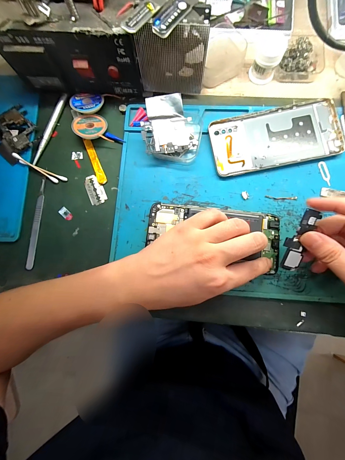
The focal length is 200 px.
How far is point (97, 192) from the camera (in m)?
0.265
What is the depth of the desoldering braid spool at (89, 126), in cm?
26.9
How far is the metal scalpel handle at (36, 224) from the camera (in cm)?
25.9
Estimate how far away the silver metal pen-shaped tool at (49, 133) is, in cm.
27.7
